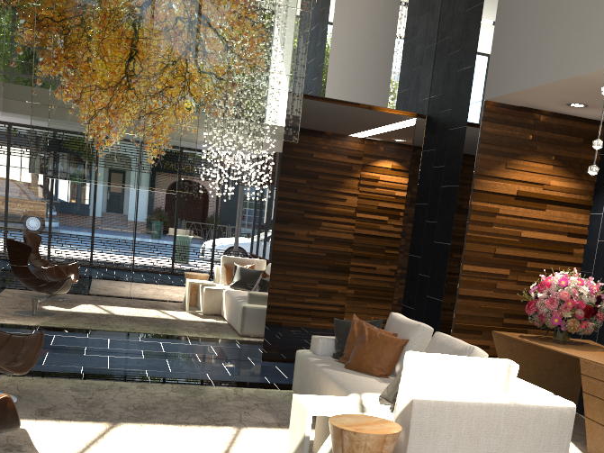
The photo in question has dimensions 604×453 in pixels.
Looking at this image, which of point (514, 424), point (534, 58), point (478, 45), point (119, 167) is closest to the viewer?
point (514, 424)

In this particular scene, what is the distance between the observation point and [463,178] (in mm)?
7508

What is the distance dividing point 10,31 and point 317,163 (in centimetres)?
528

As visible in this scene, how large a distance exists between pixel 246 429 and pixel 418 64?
184 inches

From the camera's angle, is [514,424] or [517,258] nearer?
[514,424]

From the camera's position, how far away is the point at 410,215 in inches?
343

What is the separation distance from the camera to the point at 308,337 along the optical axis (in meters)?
10.4

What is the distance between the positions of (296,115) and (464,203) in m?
1.75

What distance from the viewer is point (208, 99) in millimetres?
7159

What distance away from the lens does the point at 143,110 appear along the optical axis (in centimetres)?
704

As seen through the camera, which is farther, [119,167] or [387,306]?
[387,306]

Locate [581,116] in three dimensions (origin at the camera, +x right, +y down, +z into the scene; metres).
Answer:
(2.63, -1.02, 7.47)

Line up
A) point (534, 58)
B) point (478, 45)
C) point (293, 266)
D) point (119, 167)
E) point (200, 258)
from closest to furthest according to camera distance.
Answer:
point (534, 58)
point (119, 167)
point (478, 45)
point (200, 258)
point (293, 266)

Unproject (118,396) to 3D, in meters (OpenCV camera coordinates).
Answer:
(-1.45, 1.34, 6.09)

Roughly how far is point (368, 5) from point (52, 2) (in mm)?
3151

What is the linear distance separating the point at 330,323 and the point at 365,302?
2.05 feet

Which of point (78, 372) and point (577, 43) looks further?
point (78, 372)

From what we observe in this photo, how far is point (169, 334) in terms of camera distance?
8.05 metres

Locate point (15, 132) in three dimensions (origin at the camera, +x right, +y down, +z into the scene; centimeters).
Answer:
(-265, -83, 768)

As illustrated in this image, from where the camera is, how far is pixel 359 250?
1156 cm

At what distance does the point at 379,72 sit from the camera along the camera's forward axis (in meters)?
8.47

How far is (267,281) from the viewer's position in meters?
8.27

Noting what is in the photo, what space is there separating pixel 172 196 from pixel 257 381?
2.09 m
